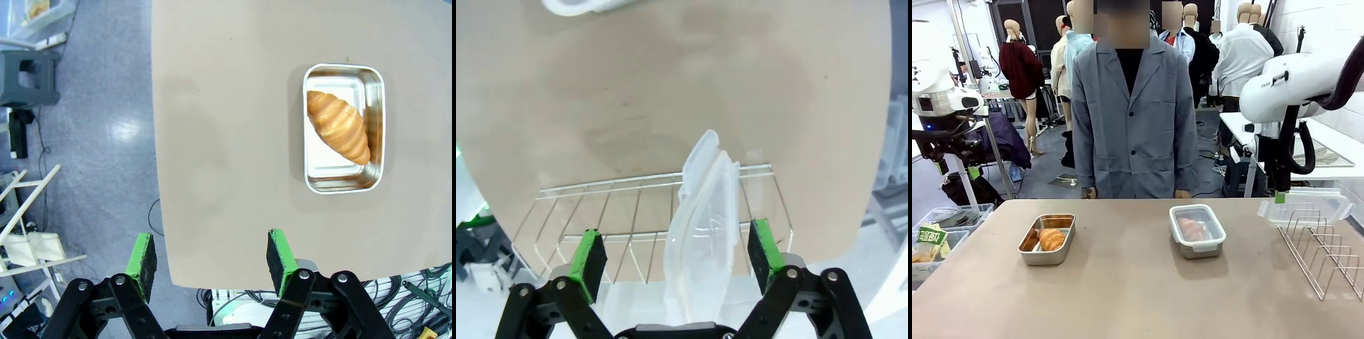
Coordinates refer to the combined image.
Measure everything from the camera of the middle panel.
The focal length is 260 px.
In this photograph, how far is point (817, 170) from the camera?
0.903 feet

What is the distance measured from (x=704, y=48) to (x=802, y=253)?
12.34 inches

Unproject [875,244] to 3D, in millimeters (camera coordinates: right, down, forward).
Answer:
(1328, 489, 1387)

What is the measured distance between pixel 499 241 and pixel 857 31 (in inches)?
95.64

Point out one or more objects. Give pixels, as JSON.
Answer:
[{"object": "wire rack", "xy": [597, 204]}, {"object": "lid", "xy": [700, 212]}]

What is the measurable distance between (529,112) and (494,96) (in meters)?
0.065

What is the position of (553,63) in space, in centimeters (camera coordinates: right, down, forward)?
(-14.4, -12.2, 23.7)

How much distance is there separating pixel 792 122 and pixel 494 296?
2425mm

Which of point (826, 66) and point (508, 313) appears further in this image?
point (826, 66)

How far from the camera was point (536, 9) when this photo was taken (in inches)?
8.09

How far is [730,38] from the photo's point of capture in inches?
8.48

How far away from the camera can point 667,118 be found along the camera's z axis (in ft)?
0.857

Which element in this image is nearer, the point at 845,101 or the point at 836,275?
the point at 836,275

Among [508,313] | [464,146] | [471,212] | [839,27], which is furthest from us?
[471,212]

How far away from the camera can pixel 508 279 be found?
151.3 centimetres

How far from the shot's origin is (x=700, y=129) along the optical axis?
0.868 feet

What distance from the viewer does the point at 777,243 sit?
13.27 inches

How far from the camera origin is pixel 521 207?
349 mm
